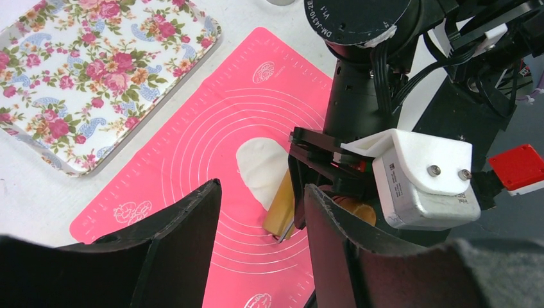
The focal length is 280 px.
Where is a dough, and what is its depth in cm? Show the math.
Position in the image: (261, 155)
Opposite edges: (249, 188), (271, 139)
Apparent size = √((271 - 249)² + (188 - 139)²) = 54 px
Actual size ≈ 7.8 cm
Distance = focal length · actual size / apparent size = 280 · 7.8 / 54 = 40.4 cm
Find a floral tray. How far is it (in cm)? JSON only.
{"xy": [97, 54], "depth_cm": 38.8}
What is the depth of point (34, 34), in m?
0.380
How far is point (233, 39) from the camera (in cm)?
43.3
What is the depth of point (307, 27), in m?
0.461
